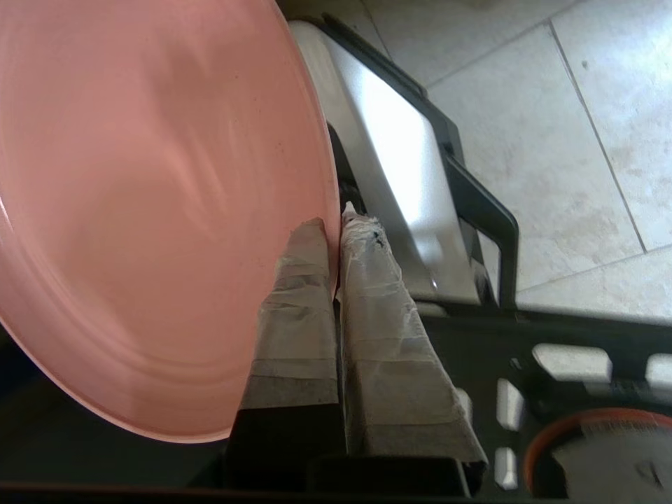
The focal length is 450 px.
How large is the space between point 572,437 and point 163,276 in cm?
21.3

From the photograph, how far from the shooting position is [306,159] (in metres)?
0.138

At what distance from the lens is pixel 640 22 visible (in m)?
0.606

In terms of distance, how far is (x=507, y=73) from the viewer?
26.48 inches

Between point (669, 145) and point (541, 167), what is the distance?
0.518 ft

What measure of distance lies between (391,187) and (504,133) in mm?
338

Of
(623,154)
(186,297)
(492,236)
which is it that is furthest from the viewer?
(623,154)

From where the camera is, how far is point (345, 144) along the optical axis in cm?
45.6

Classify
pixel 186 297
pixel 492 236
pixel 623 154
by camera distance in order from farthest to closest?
pixel 623 154 > pixel 492 236 > pixel 186 297

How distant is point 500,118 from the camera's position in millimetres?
701

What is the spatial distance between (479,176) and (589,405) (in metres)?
0.555

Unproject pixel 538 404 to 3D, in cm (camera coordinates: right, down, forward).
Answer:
(11.1, 8.4, 25.5)

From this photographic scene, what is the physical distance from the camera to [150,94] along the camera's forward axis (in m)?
0.165

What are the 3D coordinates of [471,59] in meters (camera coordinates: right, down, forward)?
(0.197, -0.283, 0.677)

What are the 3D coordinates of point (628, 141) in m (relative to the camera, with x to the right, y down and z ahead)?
(0.411, -0.157, 0.668)

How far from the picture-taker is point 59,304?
197 millimetres

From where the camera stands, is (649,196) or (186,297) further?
(649,196)

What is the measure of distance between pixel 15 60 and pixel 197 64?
83 mm

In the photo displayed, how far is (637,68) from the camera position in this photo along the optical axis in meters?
0.627

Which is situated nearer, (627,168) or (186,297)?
(186,297)

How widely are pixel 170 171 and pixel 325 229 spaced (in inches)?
3.34

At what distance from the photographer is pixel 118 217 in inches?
7.47
